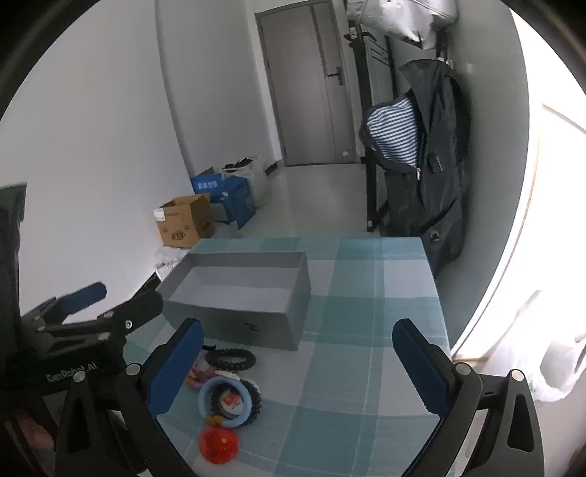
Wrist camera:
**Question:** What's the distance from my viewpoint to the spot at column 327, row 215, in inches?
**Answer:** About 53.5 inches.

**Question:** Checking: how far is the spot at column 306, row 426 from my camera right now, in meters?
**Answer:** Around 0.156 meters.

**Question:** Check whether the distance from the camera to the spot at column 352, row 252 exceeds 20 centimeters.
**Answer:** Yes.

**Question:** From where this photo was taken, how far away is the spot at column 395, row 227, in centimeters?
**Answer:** 45.0 centimeters.

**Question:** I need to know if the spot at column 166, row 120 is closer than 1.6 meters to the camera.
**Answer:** Yes.

